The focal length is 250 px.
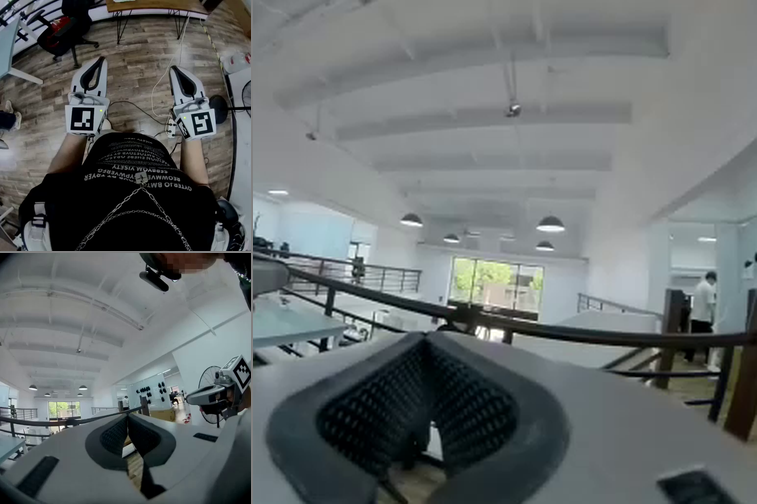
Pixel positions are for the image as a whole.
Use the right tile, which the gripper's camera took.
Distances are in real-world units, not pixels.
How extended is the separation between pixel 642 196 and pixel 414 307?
134.17 inches

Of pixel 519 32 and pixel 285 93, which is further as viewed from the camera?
pixel 285 93

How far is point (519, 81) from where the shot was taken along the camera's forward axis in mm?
2865

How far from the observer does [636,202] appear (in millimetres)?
3788

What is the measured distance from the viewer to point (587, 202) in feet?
20.360

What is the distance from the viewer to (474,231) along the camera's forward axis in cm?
655.9

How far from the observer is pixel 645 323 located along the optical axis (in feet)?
9.230

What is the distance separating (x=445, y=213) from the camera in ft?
22.167

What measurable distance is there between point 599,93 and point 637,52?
3.323 feet

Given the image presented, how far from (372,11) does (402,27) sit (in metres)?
0.368

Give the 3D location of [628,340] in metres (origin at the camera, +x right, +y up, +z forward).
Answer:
(0.692, -0.494, 1.404)

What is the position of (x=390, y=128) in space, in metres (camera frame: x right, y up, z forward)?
(-2.012, 2.228, 3.822)

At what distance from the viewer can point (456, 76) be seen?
8.974 feet

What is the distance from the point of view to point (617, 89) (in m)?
2.954

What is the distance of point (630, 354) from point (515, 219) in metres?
4.561

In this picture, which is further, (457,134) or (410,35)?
(457,134)

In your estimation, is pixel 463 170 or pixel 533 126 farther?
pixel 463 170
